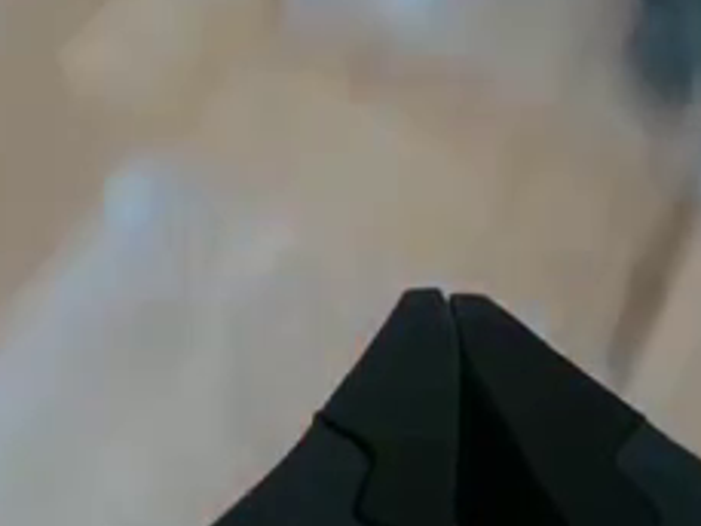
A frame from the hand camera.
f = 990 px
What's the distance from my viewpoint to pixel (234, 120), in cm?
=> About 26.1 cm.
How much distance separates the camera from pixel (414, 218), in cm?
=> Roughly 25.2 cm from the viewpoint.
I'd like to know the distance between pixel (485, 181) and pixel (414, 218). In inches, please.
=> Just about 0.9 in.
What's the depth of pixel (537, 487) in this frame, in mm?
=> Close to 69 mm.
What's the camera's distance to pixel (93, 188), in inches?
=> Pixel (93, 188) sits about 9.8 in away.
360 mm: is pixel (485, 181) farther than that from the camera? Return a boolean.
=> false
